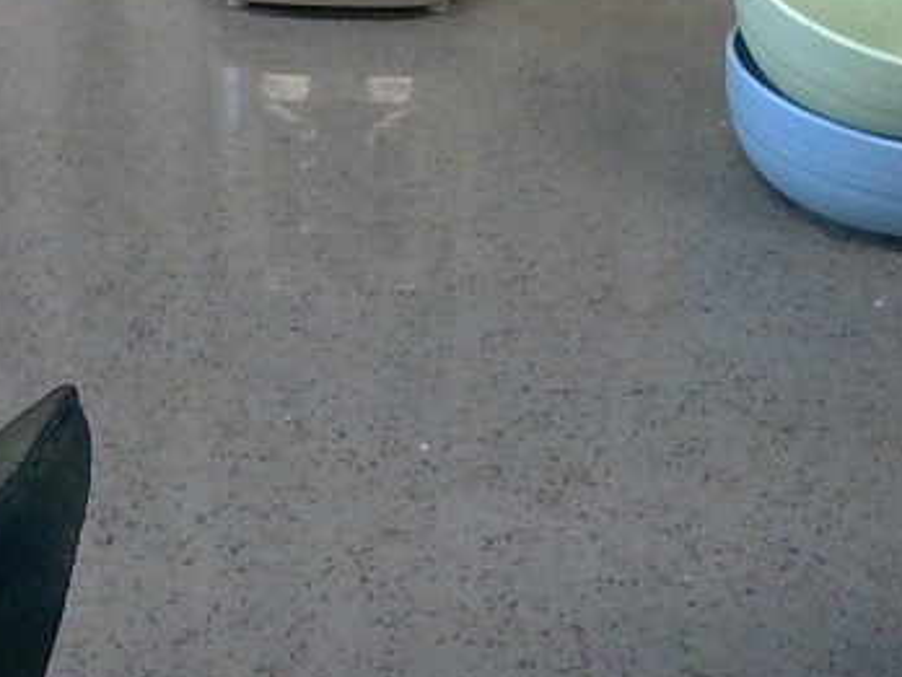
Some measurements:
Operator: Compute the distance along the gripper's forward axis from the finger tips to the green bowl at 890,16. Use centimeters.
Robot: Around 35.4 cm forward.
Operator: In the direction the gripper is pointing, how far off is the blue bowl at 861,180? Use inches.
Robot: Approximately 9.9 in.
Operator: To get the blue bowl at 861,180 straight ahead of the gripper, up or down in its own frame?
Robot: In the gripper's own frame, the vertical direction toward the blue bowl at 861,180 is down.
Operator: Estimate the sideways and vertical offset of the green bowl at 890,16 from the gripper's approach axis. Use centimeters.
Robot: Shift 20.0 cm to the right and 8.4 cm down.
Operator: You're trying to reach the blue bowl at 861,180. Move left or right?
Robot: Right for the blue bowl at 861,180.
